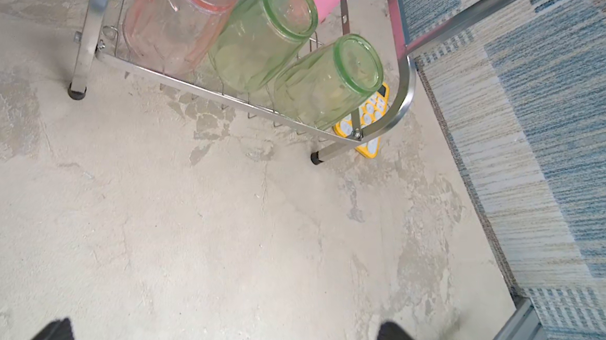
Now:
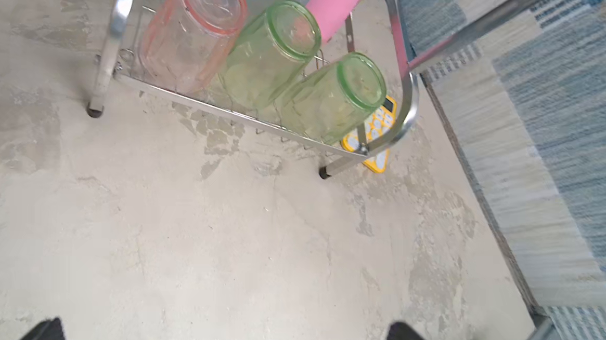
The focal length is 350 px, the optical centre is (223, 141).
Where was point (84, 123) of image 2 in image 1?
[65, 106]
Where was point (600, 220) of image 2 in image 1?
[583, 205]
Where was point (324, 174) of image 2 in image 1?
[316, 160]
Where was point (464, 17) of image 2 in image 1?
[458, 0]
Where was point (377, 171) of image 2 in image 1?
[368, 156]
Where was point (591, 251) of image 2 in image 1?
[572, 235]
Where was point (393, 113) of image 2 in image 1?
[386, 98]
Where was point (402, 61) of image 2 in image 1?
[399, 44]
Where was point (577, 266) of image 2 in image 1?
[559, 249]
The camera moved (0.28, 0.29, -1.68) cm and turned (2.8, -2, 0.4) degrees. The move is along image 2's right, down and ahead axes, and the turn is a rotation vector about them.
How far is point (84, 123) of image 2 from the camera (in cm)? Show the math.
Match in image 1: (65, 106)
Lens distortion: small
Without the rotation = (65, 106) rotated by (-2.8, 2, -0.4) degrees = (80, 125)
Parallax in x = 80 - 84 = -4 px, too small to triangulate
Depth ≈ 35.6 cm
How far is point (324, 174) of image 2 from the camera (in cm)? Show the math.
Match in image 1: (316, 160)
Lens distortion: small
Without the rotation = (316, 160) rotated by (-2.8, 2, -0.4) degrees = (330, 177)
Parallax in x = 330 - 324 = 6 px, too small to triangulate
Depth ≈ 47.9 cm
